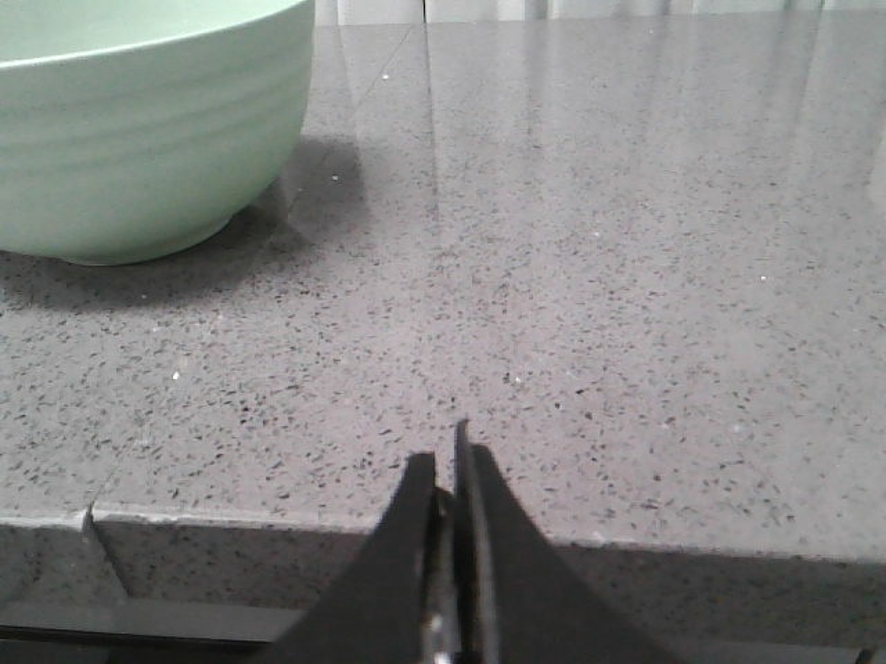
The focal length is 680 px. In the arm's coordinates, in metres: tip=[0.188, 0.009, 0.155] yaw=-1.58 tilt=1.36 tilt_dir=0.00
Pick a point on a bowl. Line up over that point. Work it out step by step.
Bowl: at (140, 139)
Going straight down, the gripper lands: below the image
Gap right in the image ≈ -0.102 m
Gap up in the image ≈ 0.145 m
Image right, in the arm's axes = (cos(yaw), sin(yaw)) = (cos(-1.58), sin(-1.58)) = (-0.009, -1.000)
Image up, in the arm's axes = (-sin(yaw), cos(yaw)) = (1.000, -0.009)
Move = gap right × image right + gap up × image up = -0.102 × (-0.009, -1.000) + 0.145 × (1.000, -0.009) = (0.146, 0.101) m
Goal = tip + move = (0.188, 0.009) + (0.146, 0.101) = (0.334, 0.110) m
Length of the move = √(0.146² + 0.101²) = 0.178 m
Lined up before the move (within 0.02 m)? 0.178 ≥ 0.02, so no
